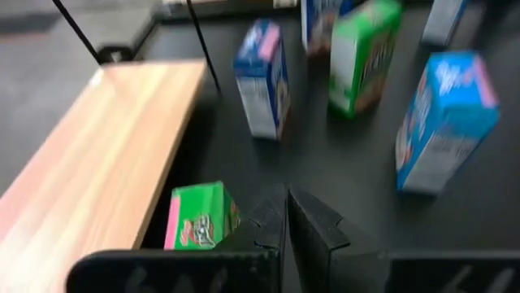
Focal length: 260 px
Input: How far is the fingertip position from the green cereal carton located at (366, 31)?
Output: 0.235 metres
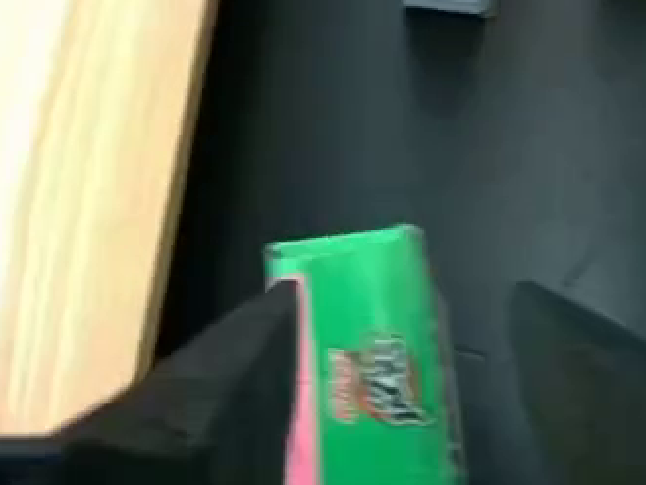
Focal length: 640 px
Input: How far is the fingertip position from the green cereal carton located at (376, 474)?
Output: 0.052 metres
